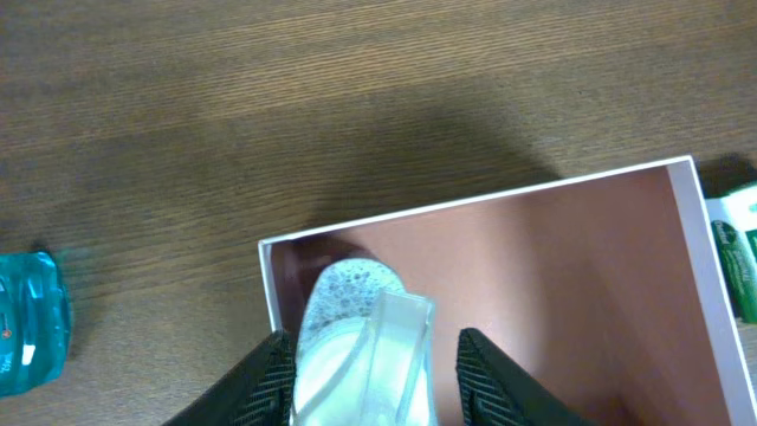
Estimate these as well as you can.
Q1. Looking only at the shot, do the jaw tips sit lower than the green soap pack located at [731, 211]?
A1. yes

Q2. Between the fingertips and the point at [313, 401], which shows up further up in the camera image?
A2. the fingertips

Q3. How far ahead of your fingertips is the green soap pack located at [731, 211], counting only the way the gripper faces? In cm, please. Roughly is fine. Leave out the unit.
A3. 14

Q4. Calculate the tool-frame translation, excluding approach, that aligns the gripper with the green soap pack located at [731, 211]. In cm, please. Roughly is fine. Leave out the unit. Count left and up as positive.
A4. -22, -3

